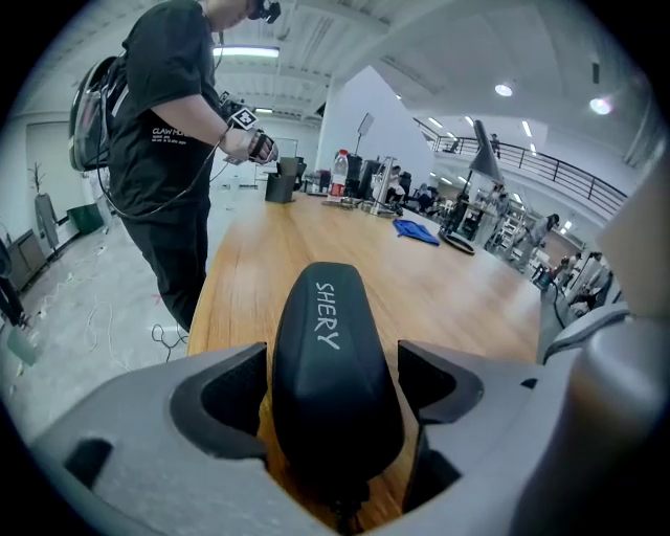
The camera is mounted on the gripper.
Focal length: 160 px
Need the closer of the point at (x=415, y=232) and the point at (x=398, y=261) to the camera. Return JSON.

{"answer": "point at (x=398, y=261)"}

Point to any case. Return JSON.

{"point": [335, 356]}

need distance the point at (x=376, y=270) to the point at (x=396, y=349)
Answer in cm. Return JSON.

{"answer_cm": 13.7}

